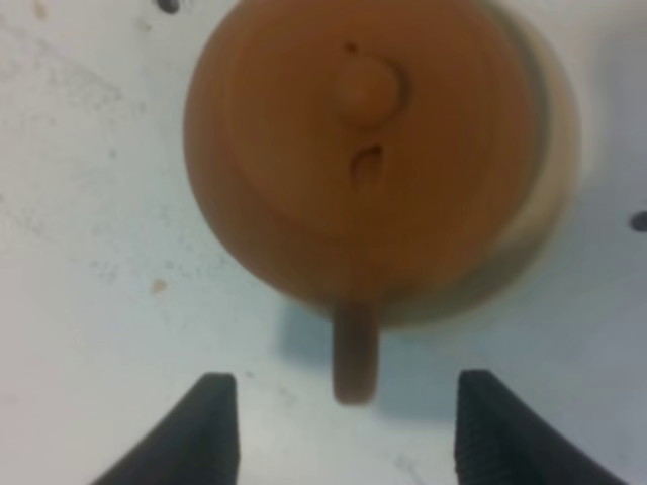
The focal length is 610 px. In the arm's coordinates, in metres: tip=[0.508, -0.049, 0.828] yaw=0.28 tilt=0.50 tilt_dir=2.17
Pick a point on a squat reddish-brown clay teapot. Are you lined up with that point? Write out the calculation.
Squat reddish-brown clay teapot: at (362, 131)
Where the gripper would land: (352, 376)
Offset right in the image ≈ 0.005 m
Offset up in the image ≈ 0.053 m
Image right, in the arm's axes = (cos(yaw), sin(yaw)) = (cos(0.28), sin(0.28)) = (0.961, 0.276)
Image up, in the arm's axes = (-sin(yaw), cos(yaw)) = (-0.276, 0.961)
Move = offset right × image right + offset up × image up = 0.005 × (0.961, 0.276) + 0.053 × (-0.276, 0.961) = (-0.010, 0.052) m
New position = tip + move = (0.508, -0.049) + (-0.010, 0.052) = (0.498, 0.003) m
Length of the move = √((-0.010)² + 0.052²) = 0.053 m
Lined up (within 0.02 m)? 0.053 ≥ 0.02, so no
